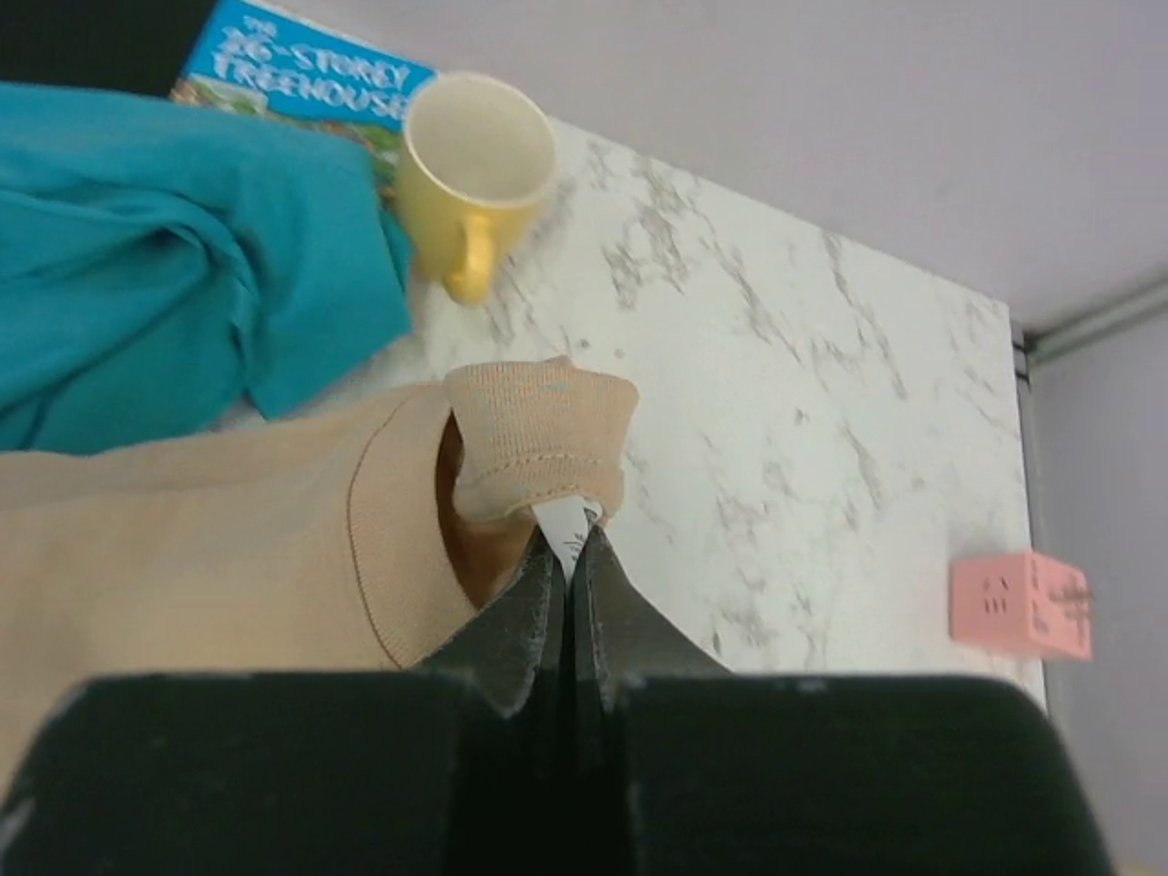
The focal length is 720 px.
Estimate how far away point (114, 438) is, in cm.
32.4
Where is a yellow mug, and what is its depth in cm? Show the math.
Pixel: (477, 165)
Edges: (416, 250), (514, 89)
Size in the image = sqrt((514 - 416)**2 + (250 - 89)**2) = 188 px
Physical size ~ 9.9 cm
Depth = focal length * physical size / size in the image = 720 * 9.9 / 188 = 37.9 cm
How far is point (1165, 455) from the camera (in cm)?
54.8
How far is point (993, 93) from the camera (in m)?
0.447
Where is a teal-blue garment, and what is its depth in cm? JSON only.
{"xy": [201, 256], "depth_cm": 32.8}
